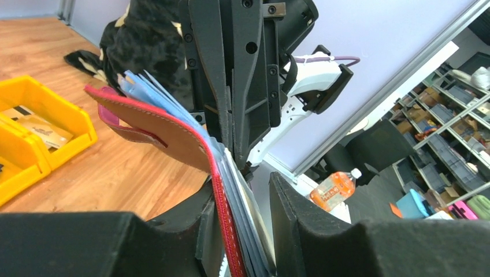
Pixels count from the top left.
lateral move to align with the card holder at (155,128): 0.048 m to the left
